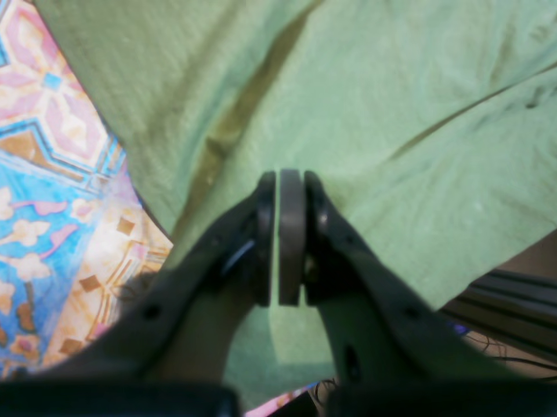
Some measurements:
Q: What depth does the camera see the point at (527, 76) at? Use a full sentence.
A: The point at (527, 76) has a depth from the camera of 25.5 centimetres.
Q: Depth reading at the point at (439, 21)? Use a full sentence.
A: The point at (439, 21) lies at roughly 23.4 centimetres from the camera.
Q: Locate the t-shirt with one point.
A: (376, 115)
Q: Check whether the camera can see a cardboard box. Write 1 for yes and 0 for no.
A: 0
